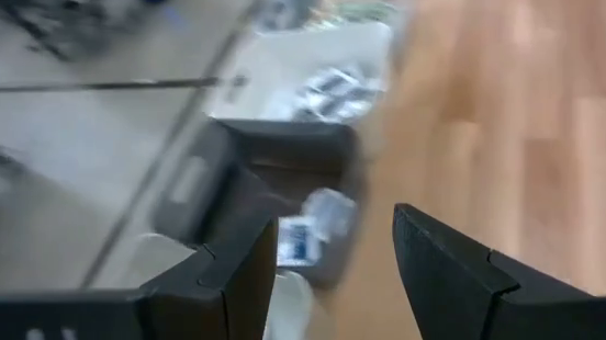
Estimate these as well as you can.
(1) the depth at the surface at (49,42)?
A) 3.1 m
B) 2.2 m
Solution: A
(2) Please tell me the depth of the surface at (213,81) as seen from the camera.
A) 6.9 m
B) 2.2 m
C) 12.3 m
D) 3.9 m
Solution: B
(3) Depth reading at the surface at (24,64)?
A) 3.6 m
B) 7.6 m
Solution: A
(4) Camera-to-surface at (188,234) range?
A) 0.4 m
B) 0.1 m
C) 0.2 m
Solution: A
